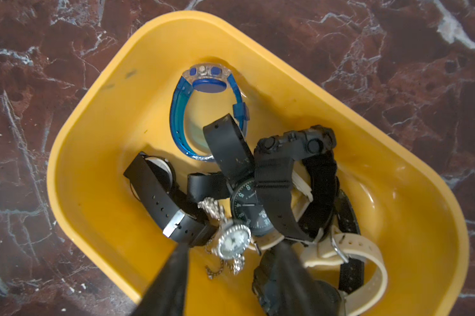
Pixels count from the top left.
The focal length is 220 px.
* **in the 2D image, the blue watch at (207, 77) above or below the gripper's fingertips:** above
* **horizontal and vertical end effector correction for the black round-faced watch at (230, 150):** left: 1 millimeter, up: 12 millimeters
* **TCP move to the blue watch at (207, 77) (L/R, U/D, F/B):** left: 20 millimeters, up: 45 millimeters, forward: 109 millimeters
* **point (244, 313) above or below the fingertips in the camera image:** below
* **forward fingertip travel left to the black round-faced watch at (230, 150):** 60 millimeters
